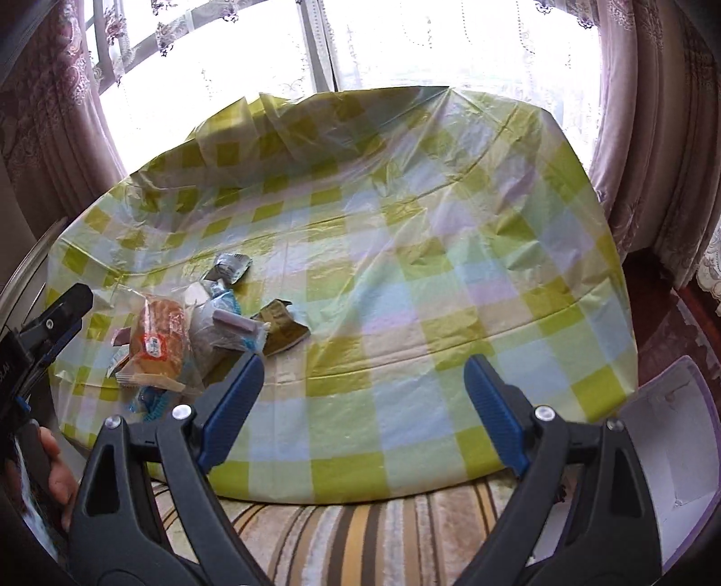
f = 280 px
(1) Which is closer to the camera if you compare the silver packet at pixel (230, 266) and the striped rug at pixel (360, 518)?
Solution: The striped rug.
(2) From the camera, how far is the olive packet at pixel (280, 328)?
Solution: About 25.3 centimeters.
(3) So how far is the olive packet at pixel (280, 328) from point (250, 251)?
Solution: About 18.8 centimeters.
(4) Can you tell me whether point (396, 168) or the green-checked tablecloth at pixel (405, 280) is closer to the camera?
Solution: The green-checked tablecloth at pixel (405, 280).
(5) How far off is point (358, 414) from whoever took this picture?
Solution: About 20.3 centimeters.
